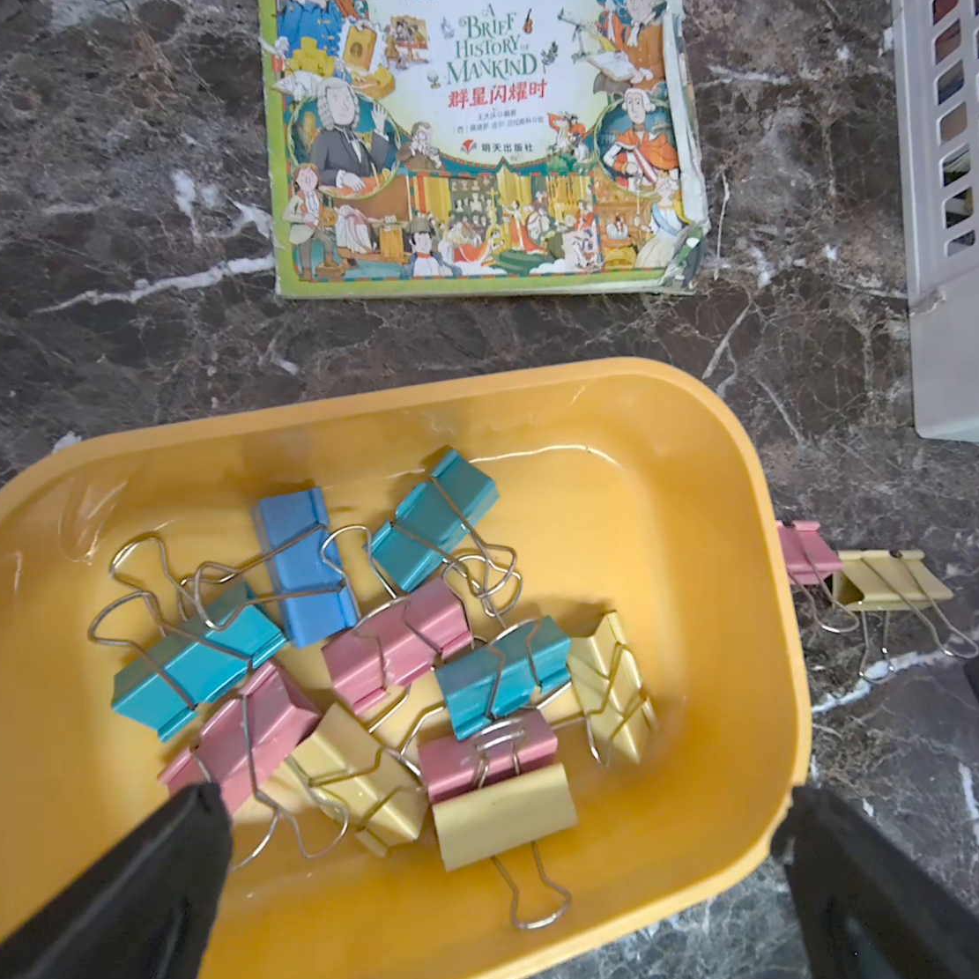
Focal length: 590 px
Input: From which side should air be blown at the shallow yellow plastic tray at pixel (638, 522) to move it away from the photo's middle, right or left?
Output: left
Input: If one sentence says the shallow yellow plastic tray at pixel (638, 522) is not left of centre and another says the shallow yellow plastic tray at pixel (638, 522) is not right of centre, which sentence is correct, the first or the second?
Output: the first
